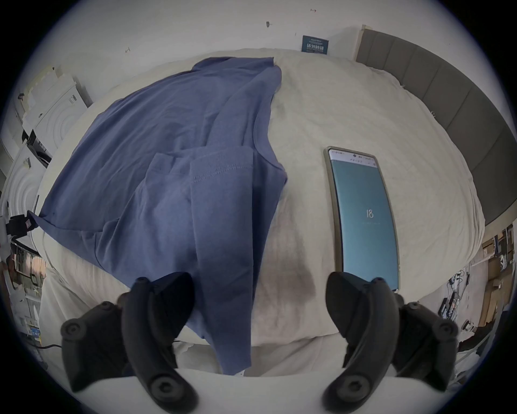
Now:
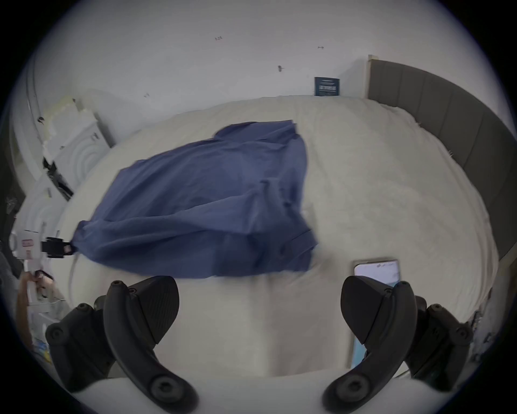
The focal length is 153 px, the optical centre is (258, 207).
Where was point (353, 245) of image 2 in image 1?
[324, 137]
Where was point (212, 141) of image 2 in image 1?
[191, 71]
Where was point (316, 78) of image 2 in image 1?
[304, 37]
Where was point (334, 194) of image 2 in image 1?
[305, 102]
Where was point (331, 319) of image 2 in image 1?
[307, 199]
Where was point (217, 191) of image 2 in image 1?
[191, 101]
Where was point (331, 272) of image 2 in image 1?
[302, 153]
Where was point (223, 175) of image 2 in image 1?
[198, 91]
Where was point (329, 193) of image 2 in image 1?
[300, 101]
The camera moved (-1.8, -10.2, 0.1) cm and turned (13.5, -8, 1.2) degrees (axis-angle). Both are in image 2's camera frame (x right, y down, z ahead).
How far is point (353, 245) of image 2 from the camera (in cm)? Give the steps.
Same point in image 1: (324, 137)
Lens distortion: too large to triangulate
Depth by eye ≈ 17.5 cm
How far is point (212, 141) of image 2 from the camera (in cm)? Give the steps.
Same point in image 1: (191, 71)
Lens distortion: too large to triangulate
Depth by eye ≈ 36.4 cm
